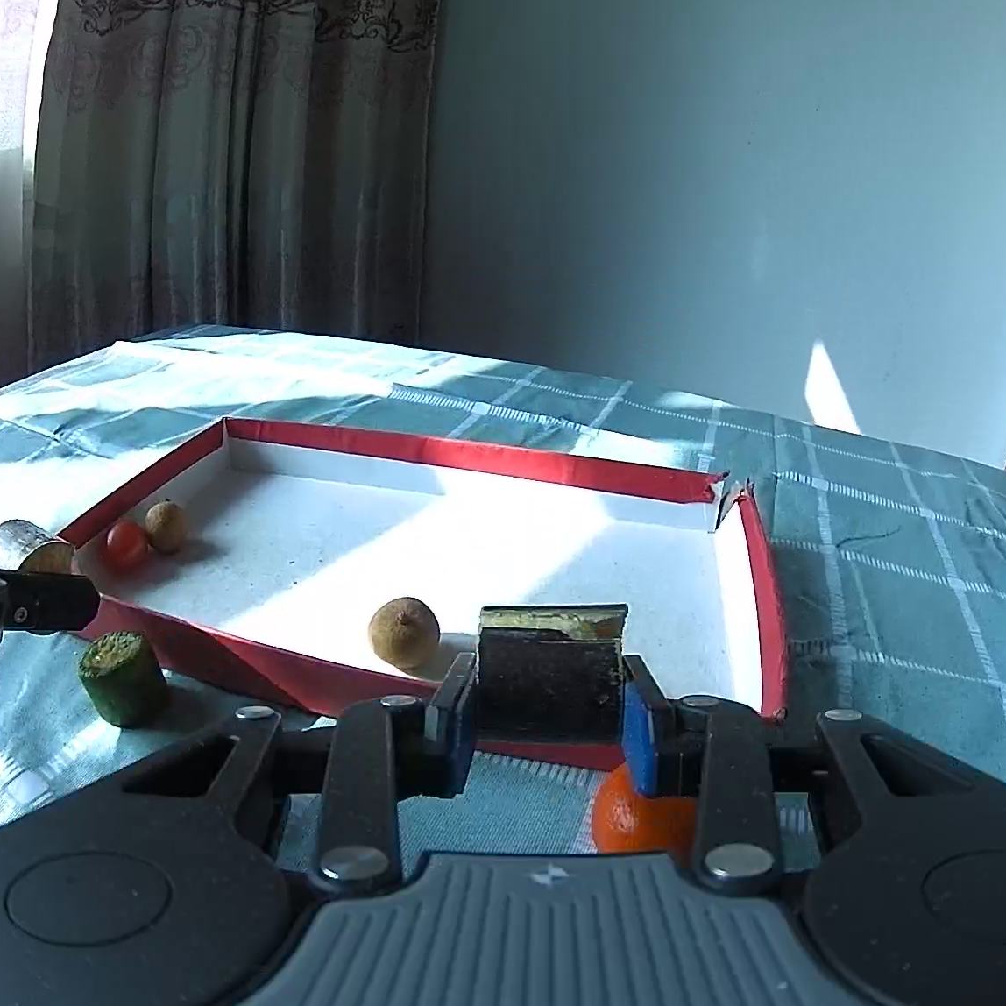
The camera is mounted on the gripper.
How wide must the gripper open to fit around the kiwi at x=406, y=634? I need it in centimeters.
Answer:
2.8
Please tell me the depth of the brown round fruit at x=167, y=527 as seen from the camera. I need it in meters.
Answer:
0.294
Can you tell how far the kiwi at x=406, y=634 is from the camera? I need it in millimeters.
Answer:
245
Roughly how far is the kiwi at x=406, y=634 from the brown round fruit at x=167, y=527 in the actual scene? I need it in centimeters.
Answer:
15.2
